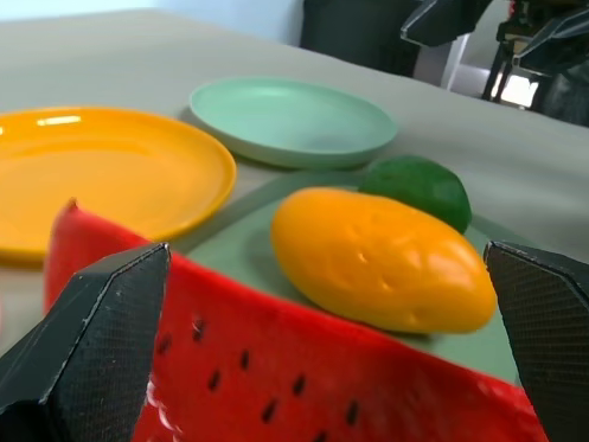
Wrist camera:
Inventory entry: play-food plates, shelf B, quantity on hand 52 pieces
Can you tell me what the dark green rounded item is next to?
It is next to the yellow-orange fruit-shaped item.
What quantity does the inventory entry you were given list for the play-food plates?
52 pieces
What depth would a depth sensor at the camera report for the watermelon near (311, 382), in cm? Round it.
Approximately 12 cm.
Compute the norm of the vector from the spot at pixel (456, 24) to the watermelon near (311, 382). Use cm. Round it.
Approximately 25 cm.
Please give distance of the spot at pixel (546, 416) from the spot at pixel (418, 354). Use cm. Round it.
Approximately 3 cm.
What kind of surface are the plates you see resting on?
A light grey tabletop
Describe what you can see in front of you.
I see a red watermelon slice with dark seeds close to my gripper, with a yellow-orange fruit-shaped item and a dark green rounded one behind it on a flat green surface. A yellow-orange plate and a pale teal plate are further back. Dark equipment is visible in the background.
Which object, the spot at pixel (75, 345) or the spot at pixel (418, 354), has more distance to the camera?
The spot at pixel (418, 354).
